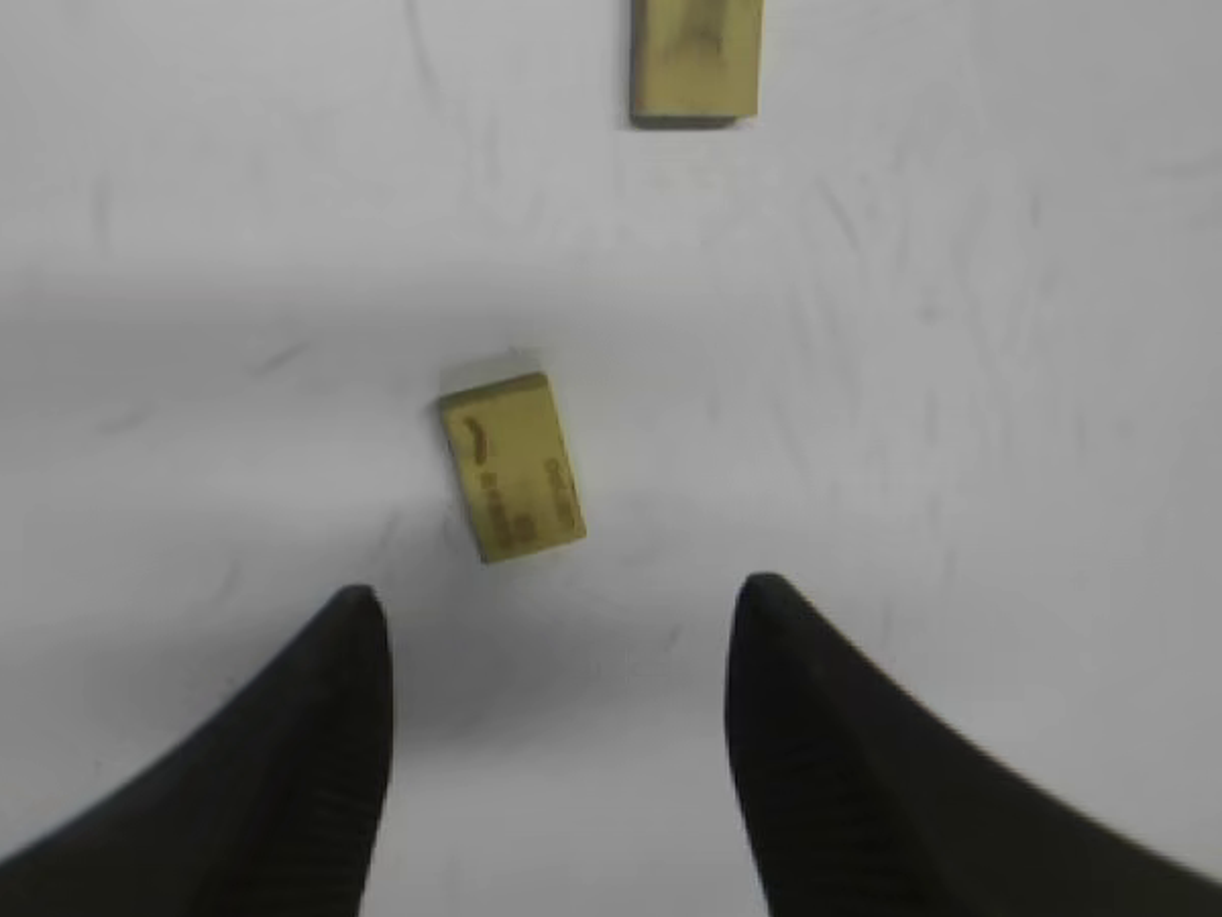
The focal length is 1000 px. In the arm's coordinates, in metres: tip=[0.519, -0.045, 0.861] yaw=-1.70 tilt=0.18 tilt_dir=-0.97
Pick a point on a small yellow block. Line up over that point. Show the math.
Small yellow block: at (504, 428)
Spot straight below the gripper: (506, 474)
Error right in the picture ~ 0.000 m
Error up in the picture ~ 0.009 m
Picture right, in the arm's axes = (cos(yaw), sin(yaw)) = (cos(-1.70), sin(-1.70)) = (-0.129, -0.992)
Picture up, in the arm's axes = (-sin(yaw), cos(yaw)) = (0.992, -0.129)
Move = error right * picture right + error up * picture up = 0.000 * (-0.129, -0.992) + 0.009 * (0.992, -0.129) = (0.009, -0.001) m
New position = tip + move = (0.519, -0.045) + (0.009, -0.001) = (0.528, -0.046) m
Length of the move = sqrt(0.009**2 + (-0.001)**2) = 0.009 m
Already lined up (within 0.02 m)? 0.009 < 0.02, so yes
